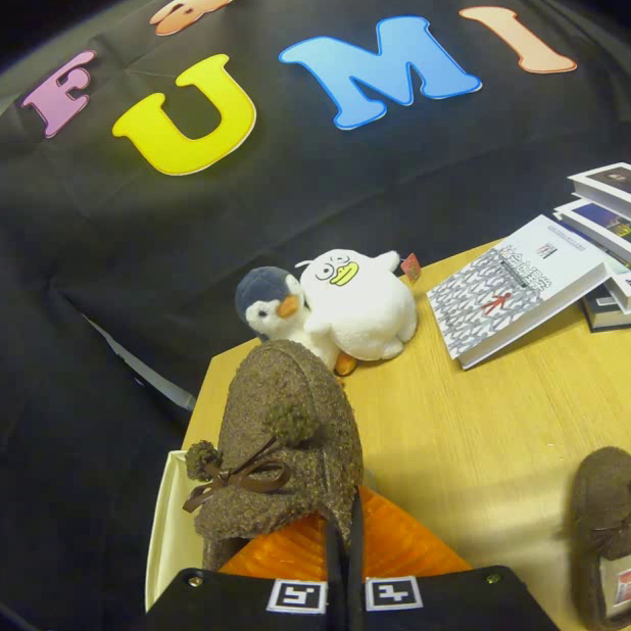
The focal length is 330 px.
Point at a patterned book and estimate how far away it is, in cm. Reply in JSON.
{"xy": [541, 269], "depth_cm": 36.8}
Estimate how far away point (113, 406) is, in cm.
77.2
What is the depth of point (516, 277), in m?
0.398
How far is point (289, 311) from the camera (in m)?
0.446
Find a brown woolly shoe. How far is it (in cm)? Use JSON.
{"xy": [246, 512], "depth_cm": 10.8}
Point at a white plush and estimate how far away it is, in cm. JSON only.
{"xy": [359, 299], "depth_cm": 45.2}
